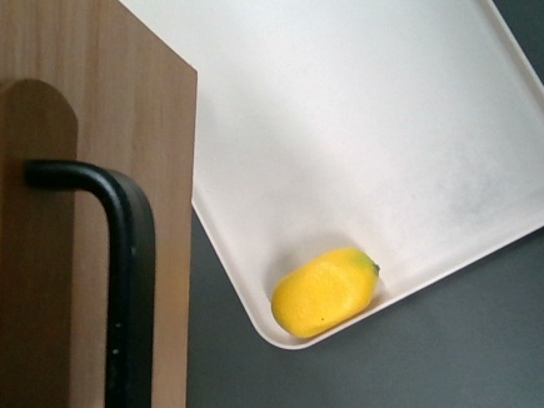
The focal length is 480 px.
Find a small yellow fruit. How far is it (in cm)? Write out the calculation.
Location: (332, 288)
Opposite edges: (276, 320), (374, 264)
Size in pixels = sqrt((374 - 276)^2 + (320 - 264)^2) = 113 px
Actual size ≈ 8.1 cm
Distance = focal length * actual size / size in pixels = 480 * 8.1 / 113 = 34.4 cm
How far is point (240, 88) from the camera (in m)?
0.389
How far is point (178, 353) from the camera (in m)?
0.212
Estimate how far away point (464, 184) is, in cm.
35.4
